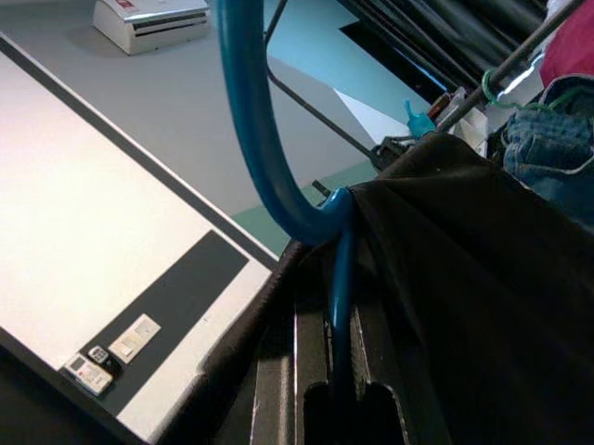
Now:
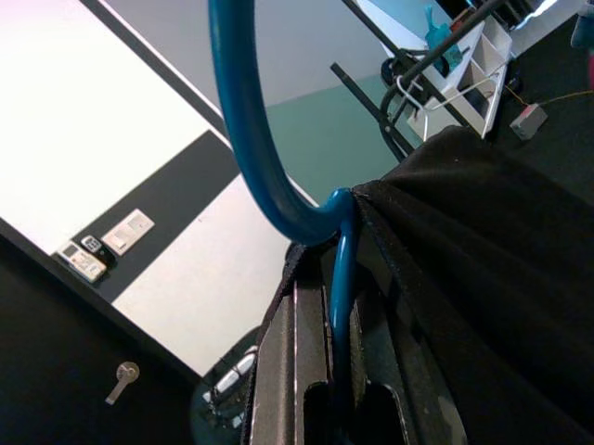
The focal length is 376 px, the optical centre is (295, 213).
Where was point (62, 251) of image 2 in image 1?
[69, 365]
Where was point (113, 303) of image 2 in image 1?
[118, 416]
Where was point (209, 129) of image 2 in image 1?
[211, 229]
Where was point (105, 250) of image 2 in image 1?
[112, 360]
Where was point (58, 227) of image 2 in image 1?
[67, 340]
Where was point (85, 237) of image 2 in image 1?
[93, 348]
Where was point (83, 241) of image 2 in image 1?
[91, 352]
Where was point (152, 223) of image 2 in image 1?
[159, 327]
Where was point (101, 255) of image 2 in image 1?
[108, 365]
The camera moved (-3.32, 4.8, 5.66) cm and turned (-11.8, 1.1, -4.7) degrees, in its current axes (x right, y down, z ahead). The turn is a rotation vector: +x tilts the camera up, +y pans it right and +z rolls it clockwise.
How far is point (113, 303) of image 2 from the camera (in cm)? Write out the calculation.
Same point in image 1: (118, 416)
Lens distortion: small
With the camera's turn undone = (118, 416) rotated by (11.8, -1.1, 4.7) degrees = (112, 312)
Disparity in y = 312 − 303 = 9 px, too small to triangulate
Depth by eye ≈ 107.7 cm
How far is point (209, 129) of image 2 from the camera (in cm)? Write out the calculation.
Same point in image 1: (211, 229)
Lens distortion: small
With the camera's turn undone = (211, 229) rotated by (11.8, -1.1, 4.7) degrees = (204, 144)
Disparity in y = 144 − 129 = 15 px
Pixels from centre = 144 − 213 = -69 px
Depth = (focal length × move down − pixels from centre × move ahead) ÷ disparity = (376 × 4.8 − (-69) × 5.66) ÷ 15 = (1804.8 − (-390.54)) ÷ 15 = 2195.34 ÷ 15 = 146.4 cm
